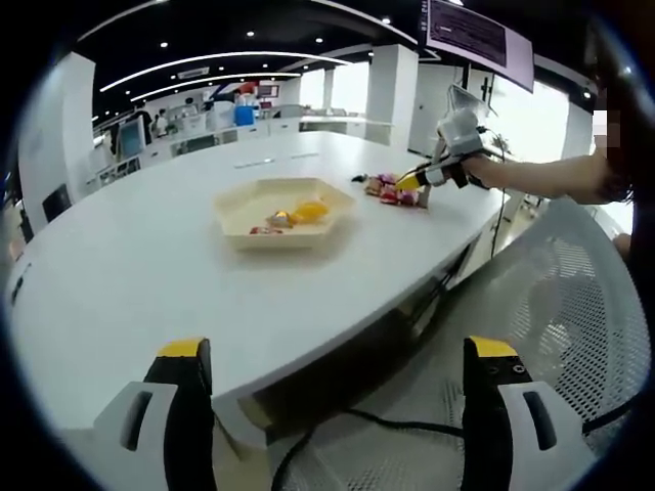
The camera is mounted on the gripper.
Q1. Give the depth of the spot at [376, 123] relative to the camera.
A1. Estimated at 329.2 cm.

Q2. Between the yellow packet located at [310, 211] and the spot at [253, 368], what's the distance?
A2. Close to 22.3 cm.

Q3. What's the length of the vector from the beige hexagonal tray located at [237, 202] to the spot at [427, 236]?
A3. Estimated: 31.2 cm.

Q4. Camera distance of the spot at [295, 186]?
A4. Looks like 38.7 cm.

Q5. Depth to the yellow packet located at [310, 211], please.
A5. I'd estimate 30.6 cm.

